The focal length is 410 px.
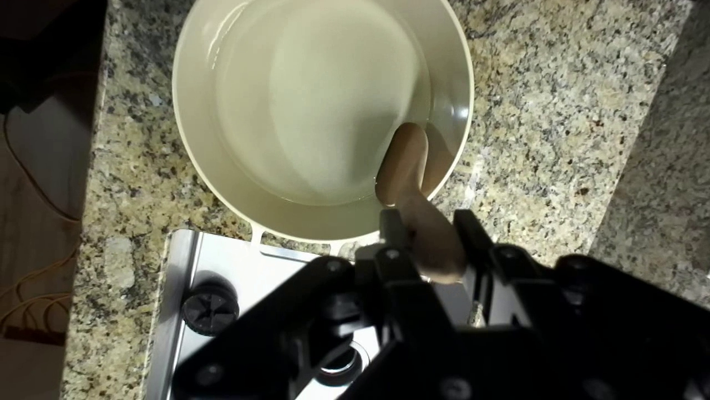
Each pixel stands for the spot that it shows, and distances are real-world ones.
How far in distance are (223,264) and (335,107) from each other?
0.333 m

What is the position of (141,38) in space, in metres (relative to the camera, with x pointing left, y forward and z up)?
(0.211, 0.398, 0.159)

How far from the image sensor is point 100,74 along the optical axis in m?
0.405

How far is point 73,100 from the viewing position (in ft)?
3.859

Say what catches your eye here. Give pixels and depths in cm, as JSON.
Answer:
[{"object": "sink", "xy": [249, 271], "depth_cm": 63.7}, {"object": "pot", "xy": [183, 125], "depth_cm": 32.4}]

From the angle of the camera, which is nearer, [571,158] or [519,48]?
[519,48]

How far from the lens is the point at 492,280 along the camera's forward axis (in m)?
0.122

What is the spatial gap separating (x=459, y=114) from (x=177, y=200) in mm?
308

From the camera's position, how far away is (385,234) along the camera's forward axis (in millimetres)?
150

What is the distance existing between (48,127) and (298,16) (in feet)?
3.788

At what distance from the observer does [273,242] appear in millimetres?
473

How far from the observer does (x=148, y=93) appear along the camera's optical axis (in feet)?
1.350

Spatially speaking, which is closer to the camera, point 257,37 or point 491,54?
point 257,37

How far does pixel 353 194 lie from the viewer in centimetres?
44.9

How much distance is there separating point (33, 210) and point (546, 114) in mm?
1439

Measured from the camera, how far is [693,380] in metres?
0.089

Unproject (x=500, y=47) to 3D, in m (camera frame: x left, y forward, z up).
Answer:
(-0.158, 0.450, 0.170)

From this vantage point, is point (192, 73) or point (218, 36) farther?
point (218, 36)
